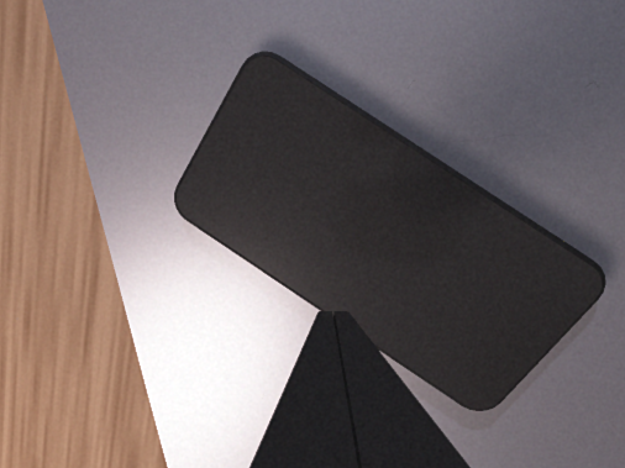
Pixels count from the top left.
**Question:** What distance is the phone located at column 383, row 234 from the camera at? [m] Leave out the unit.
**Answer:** 0.166

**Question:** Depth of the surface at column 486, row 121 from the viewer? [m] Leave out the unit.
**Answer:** 0.159

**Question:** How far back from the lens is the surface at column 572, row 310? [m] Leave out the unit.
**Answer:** 0.163

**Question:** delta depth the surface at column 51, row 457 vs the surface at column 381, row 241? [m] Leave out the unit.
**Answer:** 0.066

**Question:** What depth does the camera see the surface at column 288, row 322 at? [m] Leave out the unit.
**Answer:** 0.191

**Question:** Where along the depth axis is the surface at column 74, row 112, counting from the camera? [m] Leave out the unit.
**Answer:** 0.182

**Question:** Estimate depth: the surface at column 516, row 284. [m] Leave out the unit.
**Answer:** 0.164

